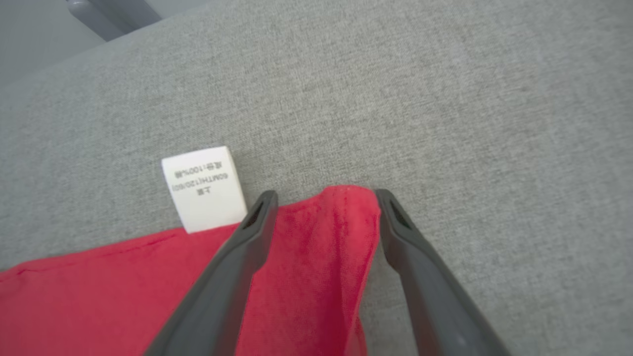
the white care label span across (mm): 26
